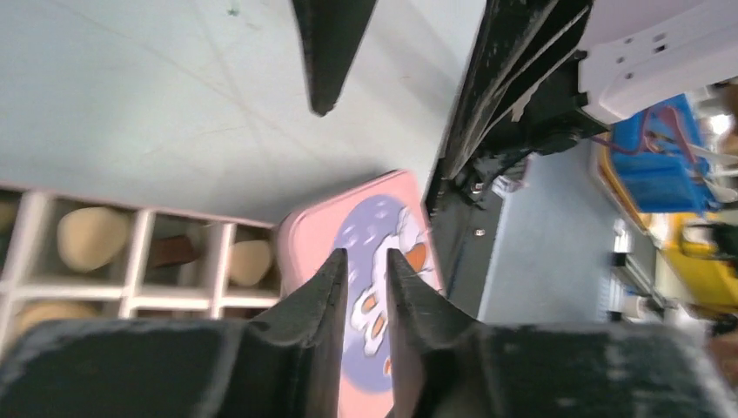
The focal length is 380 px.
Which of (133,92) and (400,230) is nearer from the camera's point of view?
(133,92)

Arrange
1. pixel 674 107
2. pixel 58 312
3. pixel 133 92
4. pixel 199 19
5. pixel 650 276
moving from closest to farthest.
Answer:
pixel 58 312 → pixel 133 92 → pixel 199 19 → pixel 674 107 → pixel 650 276

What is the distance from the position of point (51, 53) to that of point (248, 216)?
154 mm

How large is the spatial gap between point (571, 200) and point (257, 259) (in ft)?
1.854

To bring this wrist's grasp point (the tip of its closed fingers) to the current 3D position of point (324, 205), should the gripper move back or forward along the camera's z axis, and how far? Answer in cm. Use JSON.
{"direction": "forward", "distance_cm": 11.8}

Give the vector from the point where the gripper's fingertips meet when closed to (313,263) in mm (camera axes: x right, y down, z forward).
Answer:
(-36, 18, 98)

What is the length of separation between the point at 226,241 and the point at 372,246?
0.397 feet

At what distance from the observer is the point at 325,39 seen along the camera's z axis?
6.60 inches

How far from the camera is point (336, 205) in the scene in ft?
0.906

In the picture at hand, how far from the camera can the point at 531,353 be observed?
0.106 ft

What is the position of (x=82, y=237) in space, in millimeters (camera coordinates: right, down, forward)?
(-160, 15, 205)

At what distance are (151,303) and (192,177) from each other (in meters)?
0.101

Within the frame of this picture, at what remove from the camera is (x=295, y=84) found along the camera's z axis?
32.7cm

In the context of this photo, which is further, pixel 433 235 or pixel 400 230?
pixel 433 235

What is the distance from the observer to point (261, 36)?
12.26 inches

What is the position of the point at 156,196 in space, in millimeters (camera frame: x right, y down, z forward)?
(-146, -9, 251)

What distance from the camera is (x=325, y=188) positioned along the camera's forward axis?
13.28 inches

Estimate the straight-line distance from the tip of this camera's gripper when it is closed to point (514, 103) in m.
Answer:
0.091

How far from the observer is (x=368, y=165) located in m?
0.371

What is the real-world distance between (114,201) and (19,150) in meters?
0.053

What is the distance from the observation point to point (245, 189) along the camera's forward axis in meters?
0.291

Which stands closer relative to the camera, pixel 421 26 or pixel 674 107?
pixel 421 26

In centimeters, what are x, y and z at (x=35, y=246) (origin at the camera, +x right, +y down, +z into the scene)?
(-15.6, 1.7, 17.2)

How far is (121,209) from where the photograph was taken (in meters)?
0.221

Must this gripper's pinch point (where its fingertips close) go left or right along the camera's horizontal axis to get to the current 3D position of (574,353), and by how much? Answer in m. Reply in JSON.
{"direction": "right", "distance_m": 0.020}

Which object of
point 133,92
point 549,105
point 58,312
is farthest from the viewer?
point 549,105

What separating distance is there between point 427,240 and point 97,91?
0.966 feet
